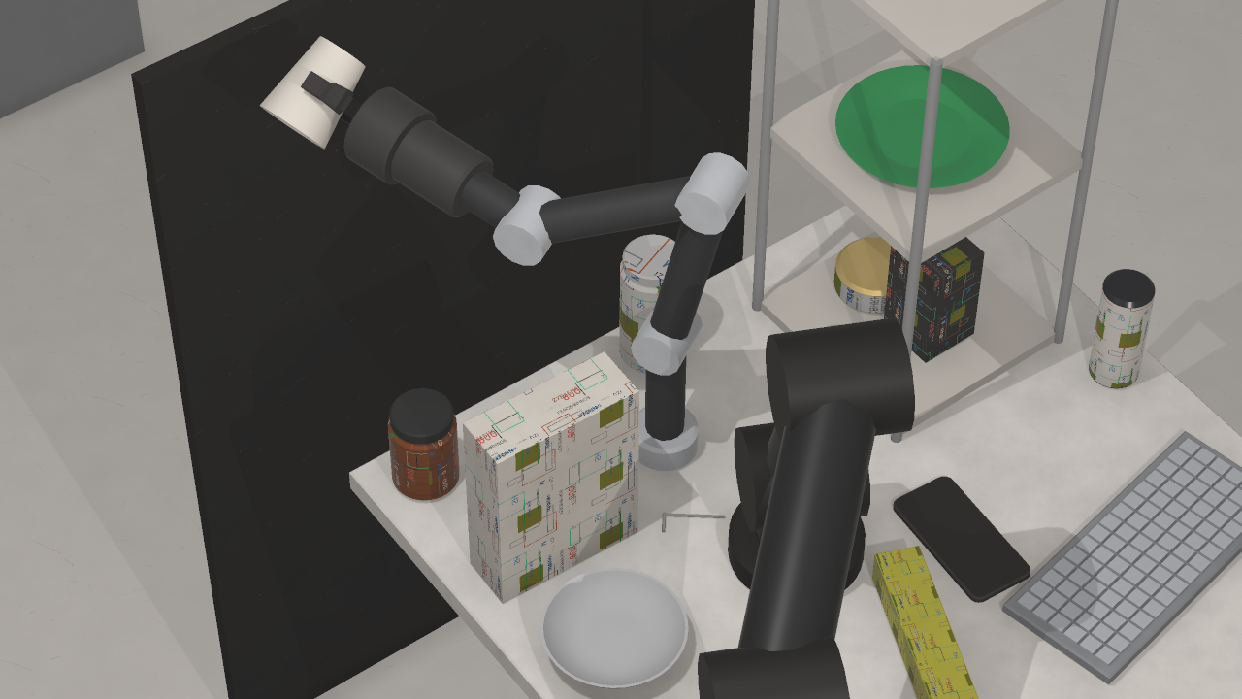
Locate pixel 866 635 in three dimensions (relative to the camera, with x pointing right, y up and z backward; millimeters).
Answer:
(239, -279, -3105)

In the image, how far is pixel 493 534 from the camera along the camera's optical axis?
3059mm

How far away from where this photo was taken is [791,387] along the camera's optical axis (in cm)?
276.3

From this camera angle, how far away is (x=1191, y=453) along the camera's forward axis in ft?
10.610

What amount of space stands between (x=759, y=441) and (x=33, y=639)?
4.889ft

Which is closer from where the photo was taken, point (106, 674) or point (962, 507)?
point (962, 507)

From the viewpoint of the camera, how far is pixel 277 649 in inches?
157.27

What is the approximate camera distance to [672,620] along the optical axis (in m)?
3.095

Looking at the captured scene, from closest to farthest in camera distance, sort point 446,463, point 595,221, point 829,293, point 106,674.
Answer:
1. point 595,221
2. point 446,463
3. point 829,293
4. point 106,674

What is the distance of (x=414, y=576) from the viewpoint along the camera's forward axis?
4.081m

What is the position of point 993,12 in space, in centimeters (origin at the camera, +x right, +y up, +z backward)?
(34.0, 30.8, -291.0)

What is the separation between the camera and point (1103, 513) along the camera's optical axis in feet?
10.457

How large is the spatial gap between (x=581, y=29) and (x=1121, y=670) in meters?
0.989

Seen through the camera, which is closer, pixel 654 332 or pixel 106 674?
pixel 654 332

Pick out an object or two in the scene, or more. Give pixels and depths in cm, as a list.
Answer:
- hex key (687, 515): 319.8 cm
- box (938, 296): 324.6 cm

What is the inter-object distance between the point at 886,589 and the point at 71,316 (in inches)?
71.38

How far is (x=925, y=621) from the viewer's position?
10.058 ft

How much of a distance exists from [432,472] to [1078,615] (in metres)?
0.652
